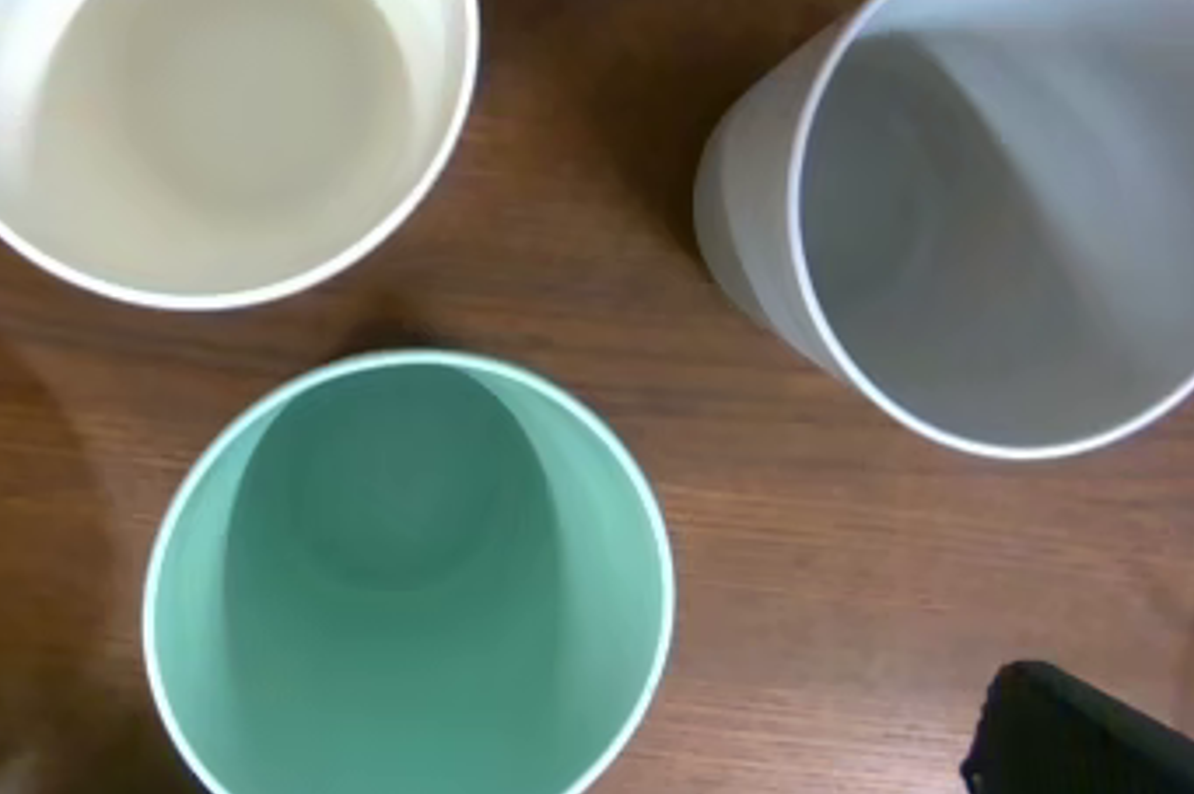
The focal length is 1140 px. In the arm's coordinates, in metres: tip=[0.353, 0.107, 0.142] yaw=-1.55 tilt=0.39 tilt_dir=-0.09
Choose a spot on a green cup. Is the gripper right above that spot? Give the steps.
Green cup: at (414, 571)
Spot straight below the gripper: (406, 435)
Gap right in the image: about 0.002 m
Gap up in the image: about -0.030 m
Image right, in the arm's axes = (cos(yaw), sin(yaw)) = (cos(-1.55), sin(-1.55)) = (0.021, -1.000)
Image up, in the arm's axes = (-sin(yaw), cos(yaw)) = (1.000, 0.021)
Move = gap right * image right + gap up * image up = 0.002 * (0.021, -1.000) + (-0.030) * (1.000, 0.021) = (-0.030, -0.003) m
Goal = tip + move = (0.353, 0.107) + (-0.030, -0.003) = (0.323, 0.104) m
Distance to move = sqrt((-0.030)^2 + (-0.003)^2) = 0.030 m
Lined up (within 0.02 m)? 0.030 >= 0.02, so no
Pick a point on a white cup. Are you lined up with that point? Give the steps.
White cup: at (996, 169)
Spot straight below the gripper: (406, 435)
Gap right in the image: about 0.118 m
Gap up in the image: about 0.058 m
Image right, in the arm's axes = (cos(yaw), sin(yaw)) = (cos(-1.55), sin(-1.55)) = (0.021, -1.000)
Image up, in the arm's axes = (-sin(yaw), cos(yaw)) = (1.000, 0.021)
Move = gap right * image right + gap up * image up = 0.118 * (0.021, -1.000) + 0.058 * (1.000, 0.021) = (0.060, -0.117) m
Goal = tip + move = (0.353, 0.107) + (0.060, -0.117) = (0.413, -0.010) m
Distance to move = sqrt(0.060^2 + (-0.117)^2) = 0.131 m
Lined up (within 0.02 m)? 0.131 >= 0.02, so no
